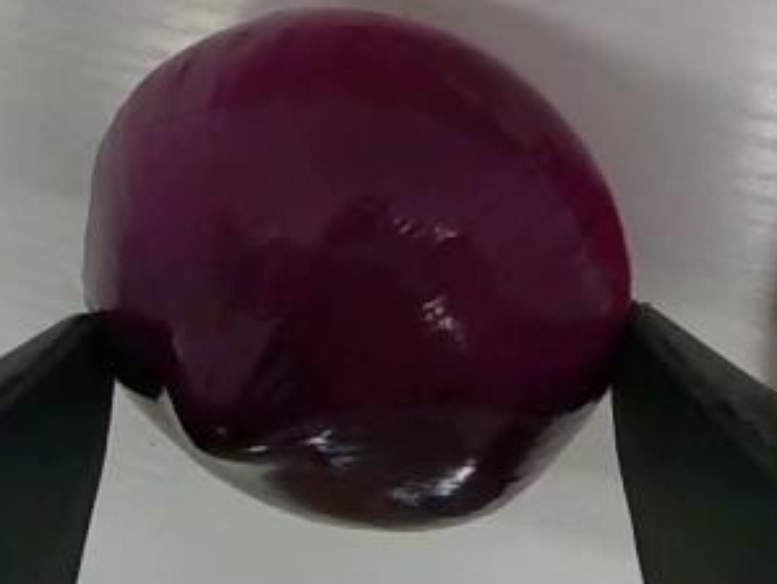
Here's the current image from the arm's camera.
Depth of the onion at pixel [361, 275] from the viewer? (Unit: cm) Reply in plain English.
The camera is separated from the onion at pixel [361, 275] by 12.0 centimetres.
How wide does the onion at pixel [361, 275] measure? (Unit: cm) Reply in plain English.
Measured across, the onion at pixel [361, 275] comes to 7.4 centimetres.
